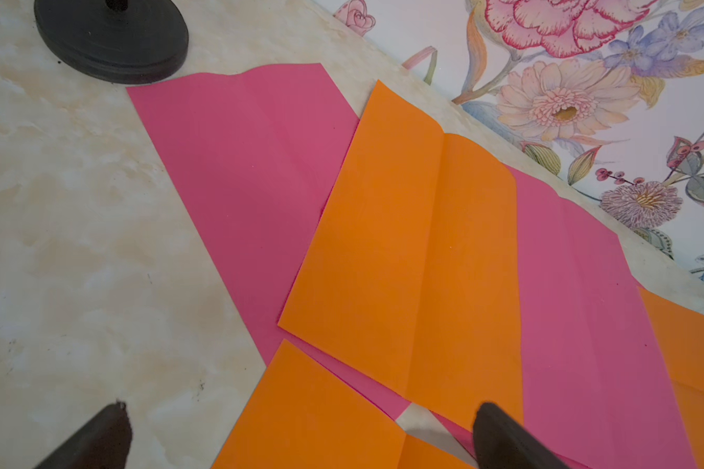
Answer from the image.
Query: Tool tip moves 200 mm along its heading. Still short of the pink sheet @ [601, 411] afterwards? (yes/no)
Result: No
Query: Is the orange sheet @ [419, 330] located at the right of the gripper, in this picture? (yes/no)
Result: Yes
Query: Which side would I find the pink sheet @ [601, 411] on relative to my fingers, left or right?
Result: right
Query: How far past the fingertips, in the pointing direction, is the orange sheet @ [419, 330] in millimeters? Digits only.
Result: 150
